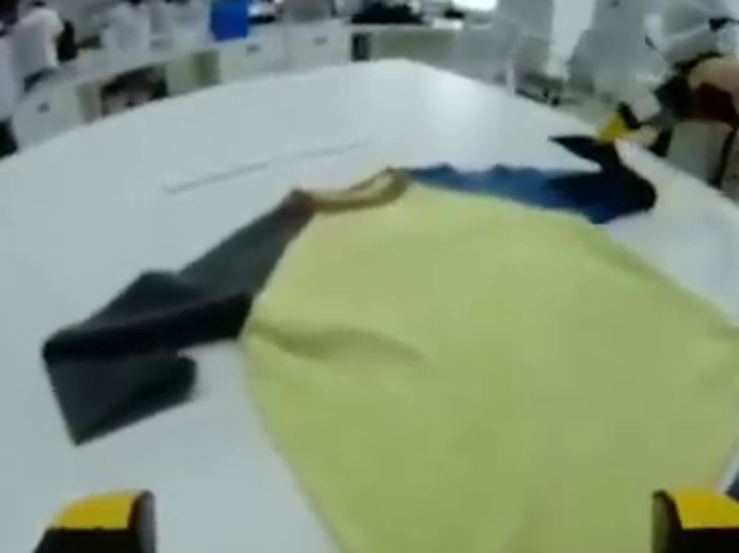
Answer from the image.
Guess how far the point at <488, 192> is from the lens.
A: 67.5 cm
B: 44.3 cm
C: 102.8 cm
B

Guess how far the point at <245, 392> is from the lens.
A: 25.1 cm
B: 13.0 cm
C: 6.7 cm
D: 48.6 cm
A

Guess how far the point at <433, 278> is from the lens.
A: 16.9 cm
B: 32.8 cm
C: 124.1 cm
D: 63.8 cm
B

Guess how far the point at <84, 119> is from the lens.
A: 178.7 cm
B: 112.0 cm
A

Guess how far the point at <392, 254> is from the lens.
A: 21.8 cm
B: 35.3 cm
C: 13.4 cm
B

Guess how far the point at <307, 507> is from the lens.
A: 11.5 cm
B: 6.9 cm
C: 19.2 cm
C

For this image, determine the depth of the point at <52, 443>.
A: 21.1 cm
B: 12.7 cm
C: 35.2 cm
A

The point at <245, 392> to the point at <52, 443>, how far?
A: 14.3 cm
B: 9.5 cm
A

